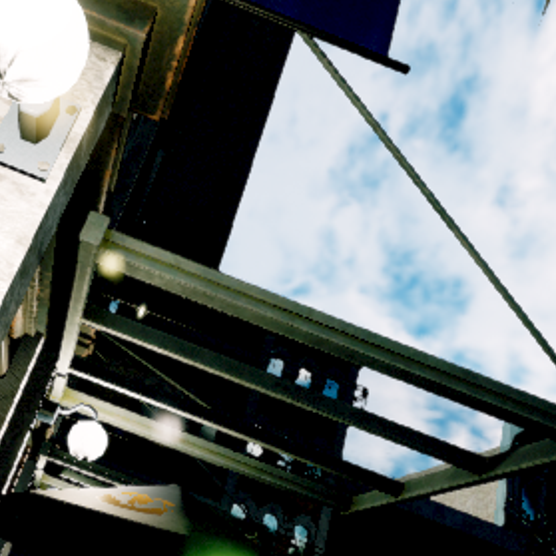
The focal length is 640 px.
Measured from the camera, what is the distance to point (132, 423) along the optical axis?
5521 millimetres

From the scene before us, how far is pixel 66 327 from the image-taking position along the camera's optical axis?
4.02 meters

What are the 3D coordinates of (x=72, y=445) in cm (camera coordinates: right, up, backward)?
(-153, -126, -449)

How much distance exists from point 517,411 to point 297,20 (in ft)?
7.41

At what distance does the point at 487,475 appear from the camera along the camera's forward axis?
4456 mm

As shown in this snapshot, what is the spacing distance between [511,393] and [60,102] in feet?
9.06

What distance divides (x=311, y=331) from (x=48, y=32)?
2.23 metres

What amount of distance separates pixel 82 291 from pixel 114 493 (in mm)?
1520

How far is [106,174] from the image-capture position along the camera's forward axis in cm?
318

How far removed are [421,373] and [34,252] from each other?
2259 millimetres

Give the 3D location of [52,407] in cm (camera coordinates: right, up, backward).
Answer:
(-172, -99, -458)

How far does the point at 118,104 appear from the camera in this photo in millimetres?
2561

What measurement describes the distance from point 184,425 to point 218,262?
1435 centimetres

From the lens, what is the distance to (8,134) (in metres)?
1.93

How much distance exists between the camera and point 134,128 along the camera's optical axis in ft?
18.9

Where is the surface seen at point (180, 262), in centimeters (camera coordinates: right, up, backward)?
(-52, 8, -328)

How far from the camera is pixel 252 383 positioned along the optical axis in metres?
4.14

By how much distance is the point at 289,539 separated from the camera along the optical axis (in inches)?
698
